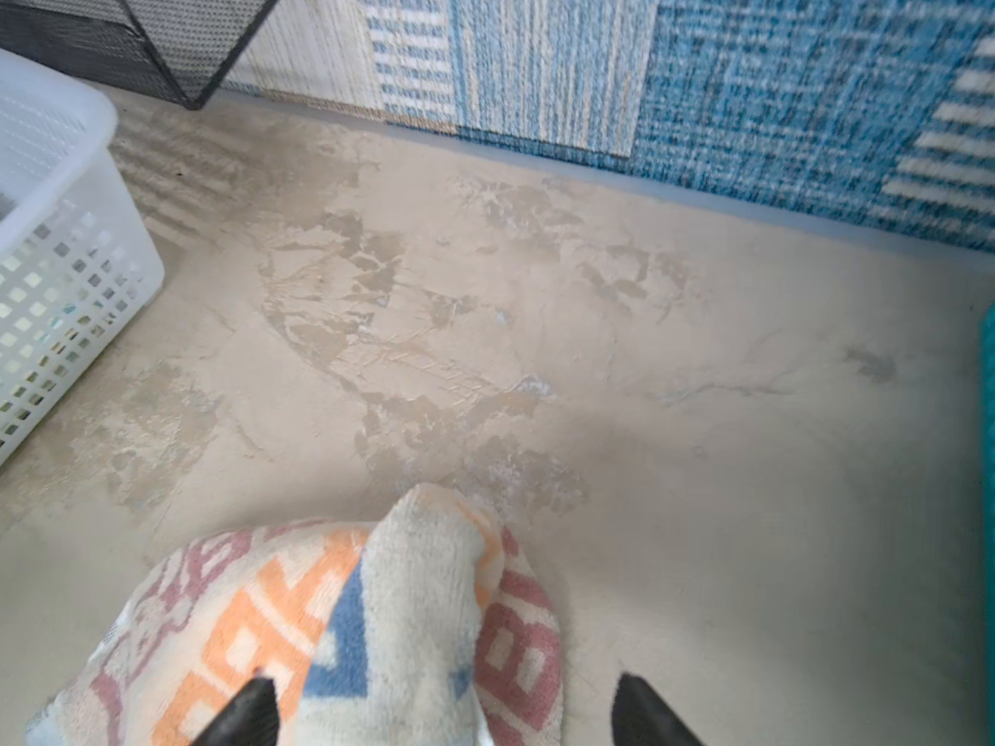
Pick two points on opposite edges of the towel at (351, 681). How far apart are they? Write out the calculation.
Physical size ≈ 23.8 cm
Endpoints: (73, 681), (561, 681)
Size in pixels = 561 - 73 = 488 px
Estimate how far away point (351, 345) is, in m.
0.304
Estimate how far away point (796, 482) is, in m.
0.229
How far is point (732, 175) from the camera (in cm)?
31.4
